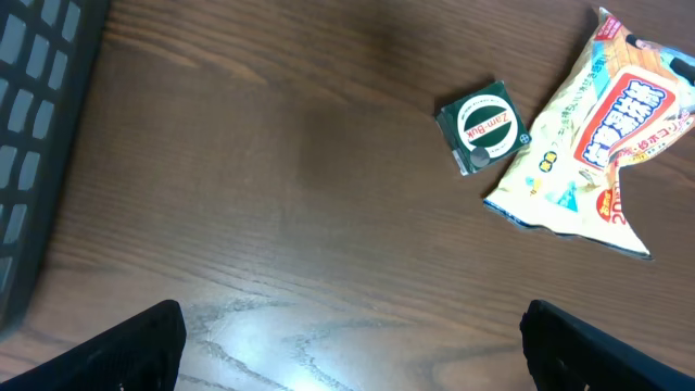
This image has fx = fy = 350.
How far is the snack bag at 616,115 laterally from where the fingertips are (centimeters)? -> 21.7 centimeters right.
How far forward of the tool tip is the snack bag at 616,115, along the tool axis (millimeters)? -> 214 millimeters.
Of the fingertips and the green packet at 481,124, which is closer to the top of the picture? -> The green packet at 481,124.
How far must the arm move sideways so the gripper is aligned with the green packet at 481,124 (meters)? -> 0.114 meters right.
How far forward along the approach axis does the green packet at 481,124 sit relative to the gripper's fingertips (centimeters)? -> 23.2 centimeters.
